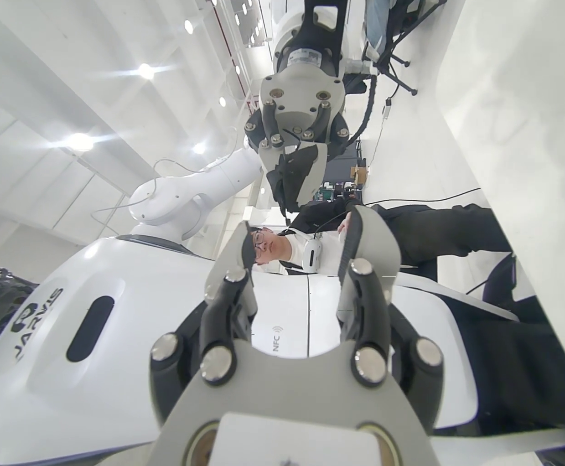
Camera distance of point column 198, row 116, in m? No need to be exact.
4.10 meters
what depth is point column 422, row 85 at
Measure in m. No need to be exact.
1.85 meters
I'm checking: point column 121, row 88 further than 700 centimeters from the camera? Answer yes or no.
no
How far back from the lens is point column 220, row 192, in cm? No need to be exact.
47 centimeters
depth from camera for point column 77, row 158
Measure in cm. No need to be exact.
291 centimeters
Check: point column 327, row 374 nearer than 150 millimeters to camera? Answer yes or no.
yes
